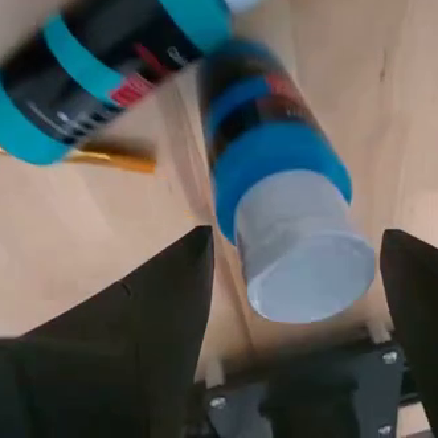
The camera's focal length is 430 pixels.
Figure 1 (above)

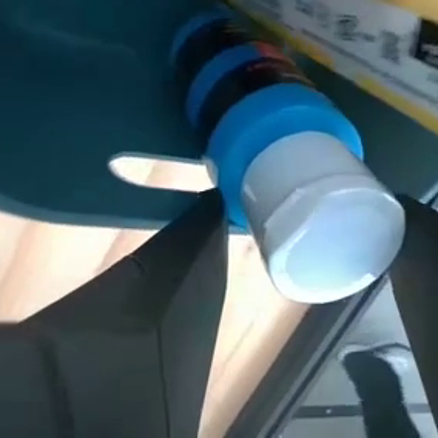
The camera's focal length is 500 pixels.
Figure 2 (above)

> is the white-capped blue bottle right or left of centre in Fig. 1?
Left
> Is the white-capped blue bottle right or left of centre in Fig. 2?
Right
